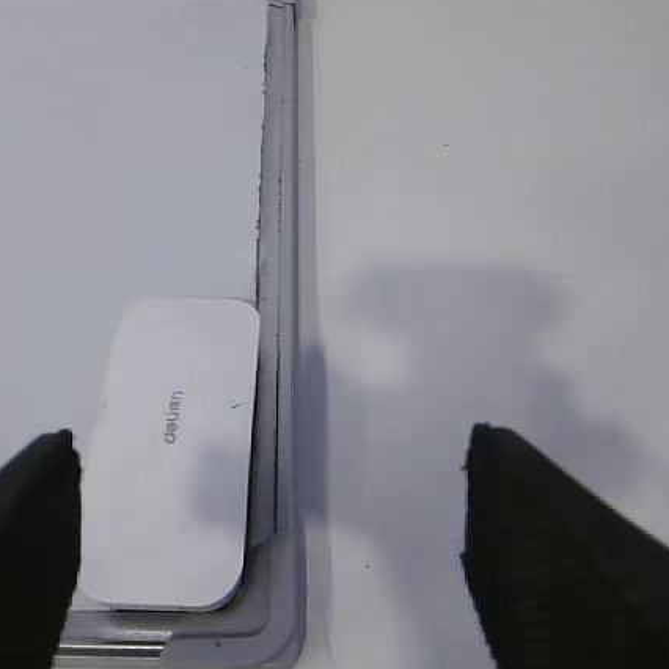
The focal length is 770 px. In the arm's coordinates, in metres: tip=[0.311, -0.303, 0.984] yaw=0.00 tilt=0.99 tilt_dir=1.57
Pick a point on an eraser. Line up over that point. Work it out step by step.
Eraser: at (170, 454)
Spot straight below the gripper: (260, 656)
Gap right in the image ≈ -0.033 m
Gap up in the image ≈ 0.066 m
Image right, in the arm's axes = (cos(yaw), sin(yaw)) = (cos(0.00), sin(0.00)) = (1.000, 0.000)
Image up, in the arm's axes = (-sin(yaw), cos(yaw)) = (0.000, 1.000)
Move = gap right × image right + gap up × image up = -0.033 × (1.000, 0.000) + 0.066 × (0.000, 1.000) = (-0.033, 0.066) m
Target = tip + move = (0.311, -0.303) + (-0.033, 0.066) = (0.278, -0.237) m
Length of the move = √((-0.033)² + 0.066²) = 0.074 m
Lined up to begin with (within 0.02 m)? 0.074 ≥ 0.02, so no
